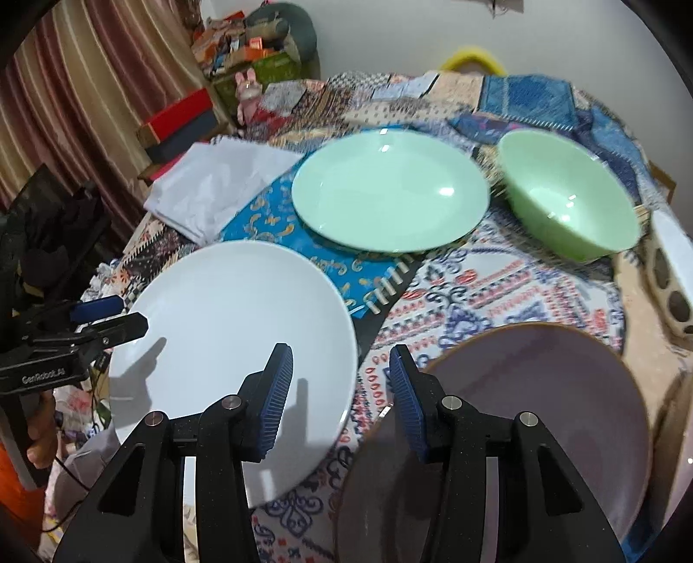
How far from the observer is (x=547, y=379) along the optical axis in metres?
0.103

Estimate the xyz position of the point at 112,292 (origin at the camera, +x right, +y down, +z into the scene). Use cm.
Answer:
(-55.7, 1.1, 48.4)

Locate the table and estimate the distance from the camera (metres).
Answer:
(498, 282), 0.152 metres

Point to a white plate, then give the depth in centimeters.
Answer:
(234, 329), 17.8 centimeters

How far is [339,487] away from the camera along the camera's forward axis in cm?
11.2

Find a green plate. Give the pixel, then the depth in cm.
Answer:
[390,191], 23.4 cm

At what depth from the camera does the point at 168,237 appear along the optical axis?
1.780 ft

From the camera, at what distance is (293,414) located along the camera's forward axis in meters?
0.137

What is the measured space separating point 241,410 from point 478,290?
0.150 m

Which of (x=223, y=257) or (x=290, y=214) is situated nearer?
(x=223, y=257)

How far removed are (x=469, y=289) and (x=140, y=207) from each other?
5.436 feet

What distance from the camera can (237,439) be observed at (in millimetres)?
61

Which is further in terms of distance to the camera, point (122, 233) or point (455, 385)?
point (122, 233)

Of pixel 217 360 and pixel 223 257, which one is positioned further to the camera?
pixel 223 257

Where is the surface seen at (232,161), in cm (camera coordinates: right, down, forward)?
(-25.7, -30.4, 55.8)

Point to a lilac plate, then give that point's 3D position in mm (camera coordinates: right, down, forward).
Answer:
(542, 390), at (105, 53, 102)

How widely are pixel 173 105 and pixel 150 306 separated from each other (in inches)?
34.17

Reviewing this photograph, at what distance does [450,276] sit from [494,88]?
66.3cm

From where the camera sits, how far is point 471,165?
22.3 cm

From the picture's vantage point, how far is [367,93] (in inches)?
27.41

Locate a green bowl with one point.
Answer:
(568, 191)

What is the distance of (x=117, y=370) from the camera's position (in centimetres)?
15.5
